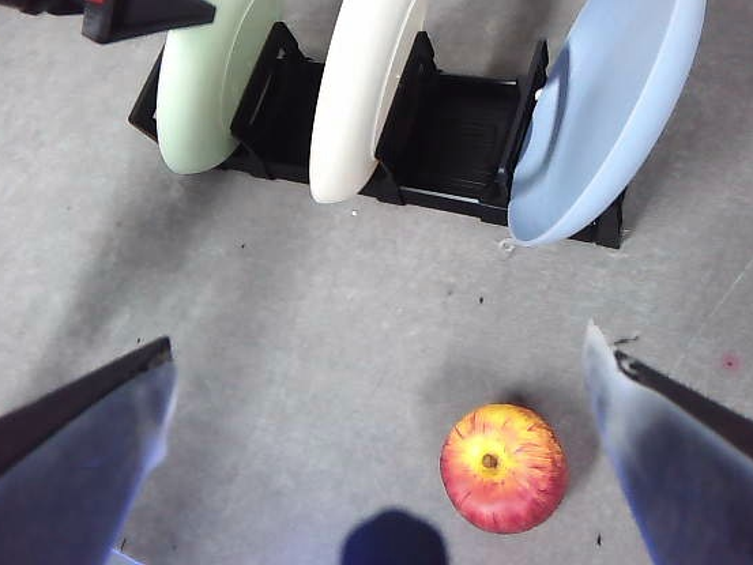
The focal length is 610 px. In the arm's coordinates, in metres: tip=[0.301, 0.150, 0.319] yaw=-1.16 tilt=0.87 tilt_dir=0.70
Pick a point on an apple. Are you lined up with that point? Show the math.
Apple: at (504, 467)
Going straight down, the gripper lands at: (520, 467)
Gap right in the image ≈ -0.009 m
Gap up in the image ≈ 0.001 m
Image right, in the arm's axes = (cos(yaw), sin(yaw)) = (cos(-1.16), sin(-1.16)) = (0.399, -0.917)
Image up, in the arm's axes = (-sin(yaw), cos(yaw)) = (0.917, 0.399)
Move = gap right × image right + gap up × image up = -0.009 × (0.399, -0.917) + 0.001 × (0.917, 0.399) = (-0.003, 0.009) m
Target = tip + move = (0.301, 0.150) + (-0.003, 0.009) = (0.298, 0.159) m
Distance to move = √((-0.003)² + 0.009²) = 0.009 m
Lined up (within 0.02 m)? 0.009 < 0.02, so yes
